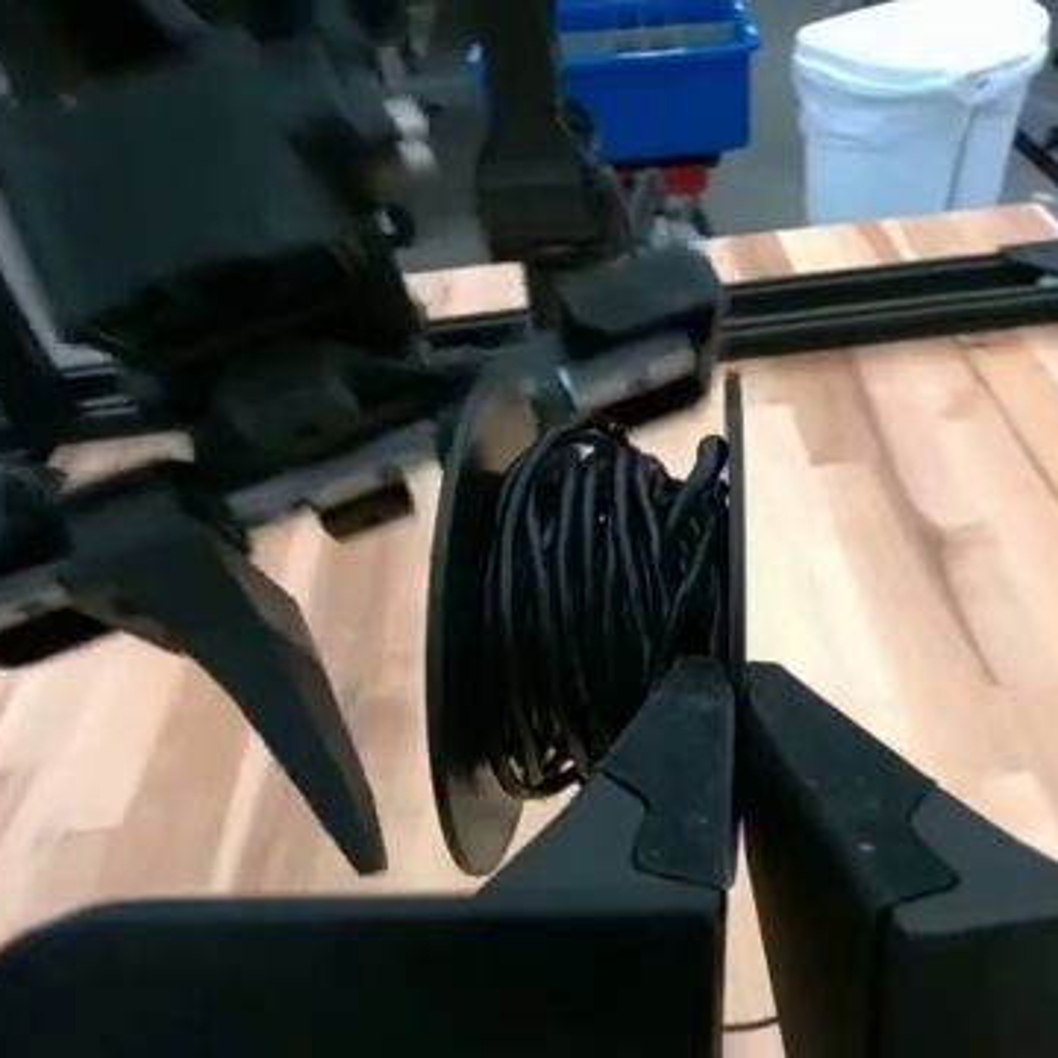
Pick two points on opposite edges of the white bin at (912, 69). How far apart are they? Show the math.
Actual span ≈ 39.0 cm
Edges: (801, 117), (1023, 98)
Apparent span = √((1023 − 801)² + (117 − 98)²) = 223 px
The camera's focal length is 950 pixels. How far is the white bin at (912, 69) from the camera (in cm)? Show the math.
Distance from the camera = focal length × actual span ÷ apparent span = 950 × 39.0 ÷ 223 = 166.1 cm
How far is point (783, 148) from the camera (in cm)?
272.1
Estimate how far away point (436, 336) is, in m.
0.675
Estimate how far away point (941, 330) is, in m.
0.659
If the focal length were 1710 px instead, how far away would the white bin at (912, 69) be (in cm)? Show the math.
Distance from the camera = focal length × actual span ÷ apparent span = 1710 × 39.0 ÷ 223 = 299.1 cm
